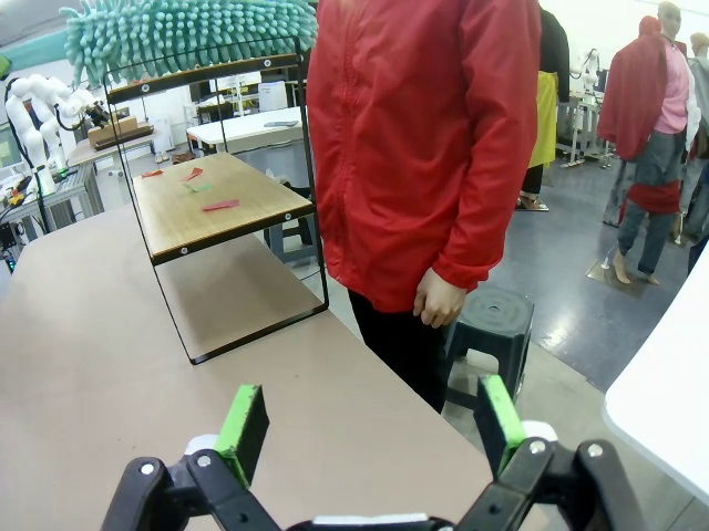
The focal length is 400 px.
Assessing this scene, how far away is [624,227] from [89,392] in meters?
2.462

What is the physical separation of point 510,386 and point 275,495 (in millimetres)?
1137

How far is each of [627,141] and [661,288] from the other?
3.143ft

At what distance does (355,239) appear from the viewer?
0.699 m

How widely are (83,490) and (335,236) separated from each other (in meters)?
0.600

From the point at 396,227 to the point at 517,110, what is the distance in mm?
264

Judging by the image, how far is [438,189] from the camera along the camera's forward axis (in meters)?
0.593

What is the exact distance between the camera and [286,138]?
6.062ft

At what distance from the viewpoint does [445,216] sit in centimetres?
60.9

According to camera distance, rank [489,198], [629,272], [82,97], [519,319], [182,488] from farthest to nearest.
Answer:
[629,272] → [82,97] → [519,319] → [489,198] → [182,488]

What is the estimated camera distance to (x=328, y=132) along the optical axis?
0.689 m

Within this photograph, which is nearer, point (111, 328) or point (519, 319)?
point (111, 328)

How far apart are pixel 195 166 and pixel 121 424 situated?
48.6 centimetres

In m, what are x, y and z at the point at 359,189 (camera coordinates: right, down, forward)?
(0.008, -0.144, 0.658)

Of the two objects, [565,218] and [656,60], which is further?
[565,218]

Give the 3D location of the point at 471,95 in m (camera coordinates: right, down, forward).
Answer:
(0.160, -0.247, 0.495)

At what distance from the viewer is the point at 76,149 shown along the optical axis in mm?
2166

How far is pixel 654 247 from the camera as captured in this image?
1.854m

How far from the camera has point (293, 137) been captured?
73.25 inches

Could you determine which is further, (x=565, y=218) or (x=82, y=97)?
(x=565, y=218)

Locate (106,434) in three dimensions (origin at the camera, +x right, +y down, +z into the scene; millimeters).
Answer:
(-291, 187, 380)

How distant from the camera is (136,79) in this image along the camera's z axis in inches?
12.91

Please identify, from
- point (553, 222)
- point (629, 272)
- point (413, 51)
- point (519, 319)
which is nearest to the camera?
point (413, 51)
